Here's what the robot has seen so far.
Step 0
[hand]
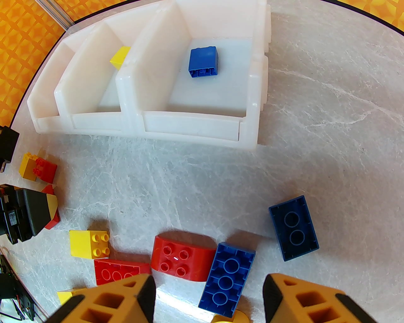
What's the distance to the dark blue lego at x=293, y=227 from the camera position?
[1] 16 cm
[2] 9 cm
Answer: 1
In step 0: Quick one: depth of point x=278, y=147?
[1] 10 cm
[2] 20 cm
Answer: 2
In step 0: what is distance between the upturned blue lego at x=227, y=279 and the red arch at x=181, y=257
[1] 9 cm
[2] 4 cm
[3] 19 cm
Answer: 2
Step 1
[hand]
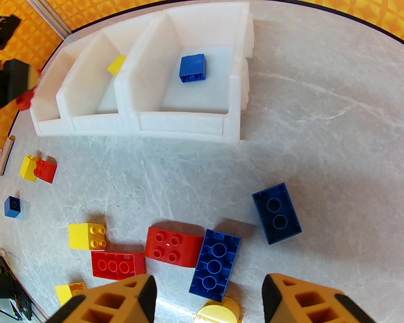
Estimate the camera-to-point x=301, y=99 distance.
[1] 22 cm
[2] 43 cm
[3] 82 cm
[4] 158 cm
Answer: 1
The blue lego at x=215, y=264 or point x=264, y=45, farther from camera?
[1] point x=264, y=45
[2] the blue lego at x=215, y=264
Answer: 1
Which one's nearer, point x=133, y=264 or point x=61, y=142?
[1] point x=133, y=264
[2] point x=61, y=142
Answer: 1
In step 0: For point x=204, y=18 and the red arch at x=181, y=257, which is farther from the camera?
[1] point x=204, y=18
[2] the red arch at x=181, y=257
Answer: 1
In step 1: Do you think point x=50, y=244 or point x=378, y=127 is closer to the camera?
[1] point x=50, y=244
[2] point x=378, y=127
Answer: 2
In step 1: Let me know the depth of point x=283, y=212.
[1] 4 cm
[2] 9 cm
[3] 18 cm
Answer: 3
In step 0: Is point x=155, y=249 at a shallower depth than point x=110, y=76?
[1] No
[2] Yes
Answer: 2
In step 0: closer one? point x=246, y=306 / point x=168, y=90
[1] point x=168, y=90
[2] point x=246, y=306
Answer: 2
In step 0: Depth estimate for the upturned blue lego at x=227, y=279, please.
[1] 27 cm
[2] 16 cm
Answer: 2
